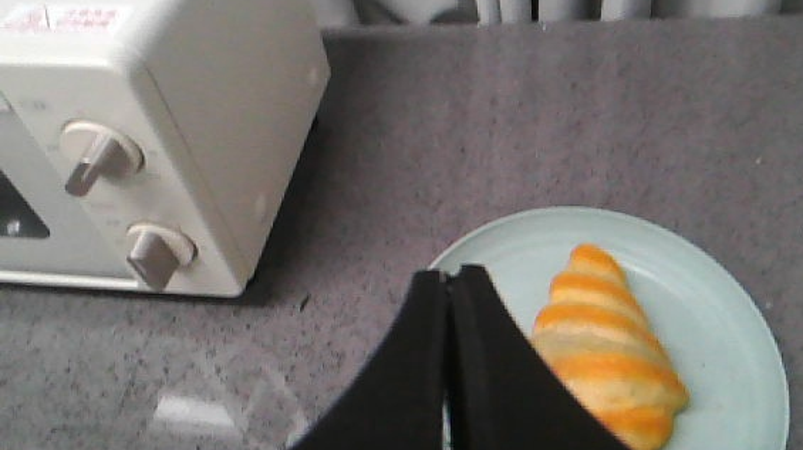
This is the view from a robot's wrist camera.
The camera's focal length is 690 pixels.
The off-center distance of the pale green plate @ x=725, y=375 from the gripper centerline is 14.4 centimetres to the right.
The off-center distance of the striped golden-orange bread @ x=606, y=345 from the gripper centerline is 7.3 centimetres to the right.
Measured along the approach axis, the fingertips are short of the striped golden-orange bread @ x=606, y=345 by 18.3 centimetres.
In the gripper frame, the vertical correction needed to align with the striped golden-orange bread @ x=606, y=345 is 14.7 centimetres down.
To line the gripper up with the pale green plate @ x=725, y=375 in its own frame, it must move 18.2 centimetres down.
